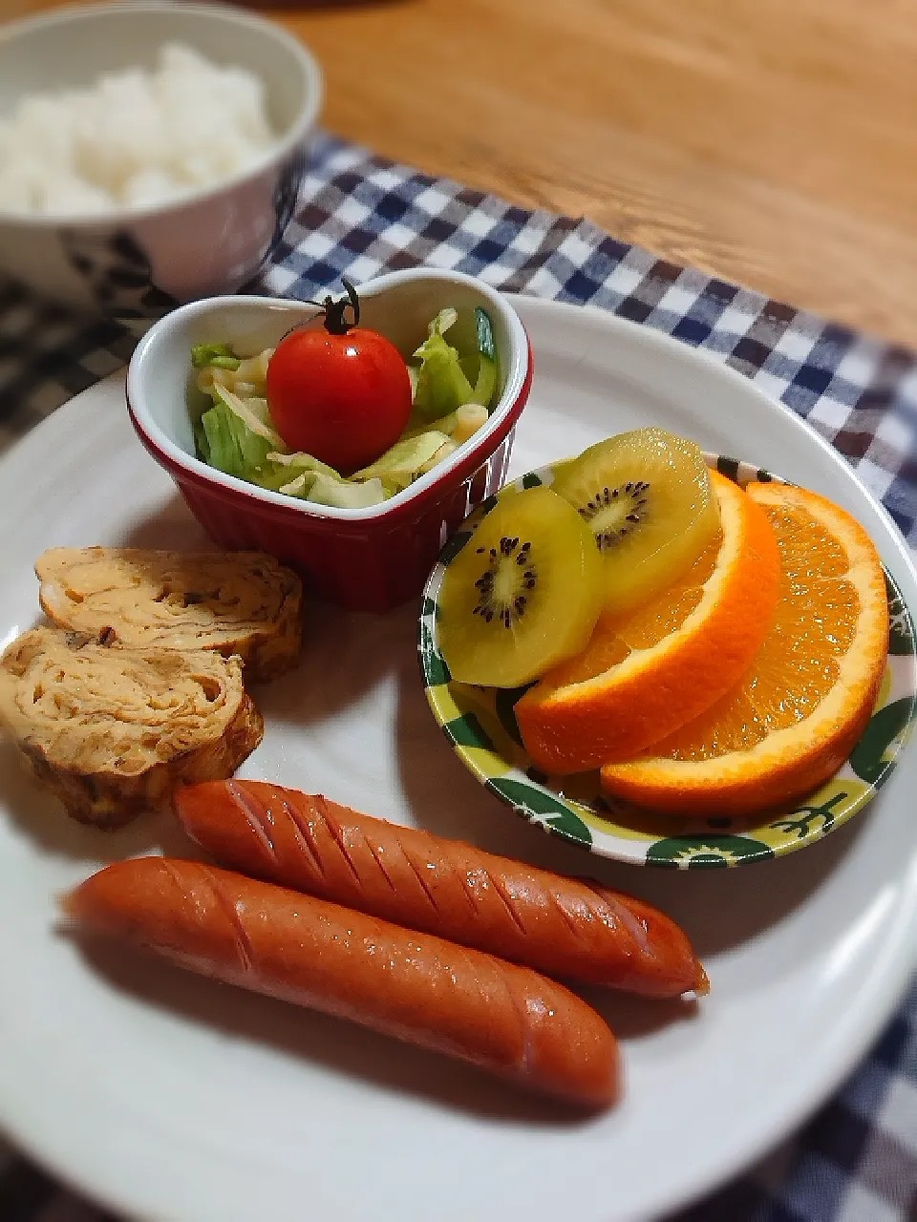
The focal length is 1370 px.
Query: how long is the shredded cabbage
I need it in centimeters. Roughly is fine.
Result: 7 centimetres
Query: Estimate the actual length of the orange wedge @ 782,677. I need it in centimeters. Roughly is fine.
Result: 7 centimetres
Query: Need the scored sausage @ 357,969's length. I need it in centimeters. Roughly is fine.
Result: 11 centimetres
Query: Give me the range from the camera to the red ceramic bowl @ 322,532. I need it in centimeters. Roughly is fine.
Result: 30 centimetres
